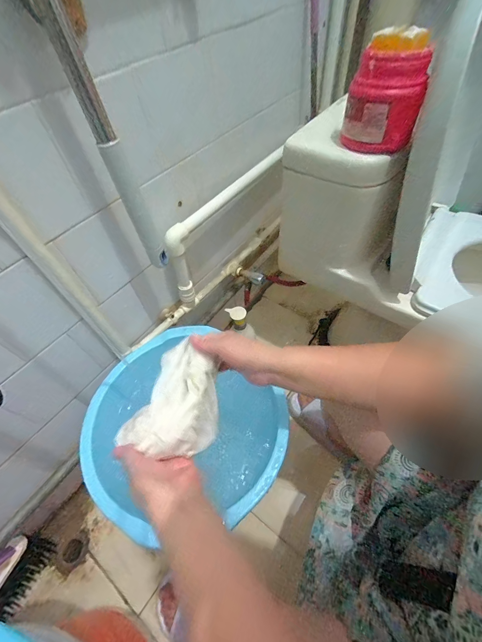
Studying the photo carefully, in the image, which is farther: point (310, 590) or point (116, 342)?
point (116, 342)

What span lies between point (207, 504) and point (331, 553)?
0.892 ft

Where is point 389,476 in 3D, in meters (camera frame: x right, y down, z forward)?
(0.200, 0.210, 0.382)

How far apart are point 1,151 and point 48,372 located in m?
0.356

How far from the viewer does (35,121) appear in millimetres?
352

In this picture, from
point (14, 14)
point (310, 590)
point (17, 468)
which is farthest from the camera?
point (17, 468)

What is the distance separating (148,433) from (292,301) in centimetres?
83.5

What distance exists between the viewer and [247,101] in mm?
849

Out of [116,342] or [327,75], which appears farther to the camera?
[327,75]

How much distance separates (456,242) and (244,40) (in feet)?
2.300

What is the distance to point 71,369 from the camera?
56.1 centimetres

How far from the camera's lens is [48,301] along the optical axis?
0.465 metres

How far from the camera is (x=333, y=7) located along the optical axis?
2.315 feet

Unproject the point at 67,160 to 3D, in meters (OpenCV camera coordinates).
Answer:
(-0.243, -0.225, 0.397)

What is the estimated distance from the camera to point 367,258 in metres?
0.587

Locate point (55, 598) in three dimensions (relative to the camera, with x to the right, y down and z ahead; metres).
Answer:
(-0.418, 0.626, 0.639)

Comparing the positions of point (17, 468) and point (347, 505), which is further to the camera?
point (17, 468)

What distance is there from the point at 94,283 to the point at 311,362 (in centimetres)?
40.6

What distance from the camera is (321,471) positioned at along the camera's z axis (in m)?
0.773

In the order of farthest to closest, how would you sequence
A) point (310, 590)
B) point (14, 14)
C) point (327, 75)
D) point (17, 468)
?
point (327, 75) > point (17, 468) > point (310, 590) > point (14, 14)

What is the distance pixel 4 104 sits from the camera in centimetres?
32.3

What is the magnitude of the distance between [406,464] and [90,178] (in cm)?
60.1

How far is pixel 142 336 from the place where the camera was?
67.7 centimetres
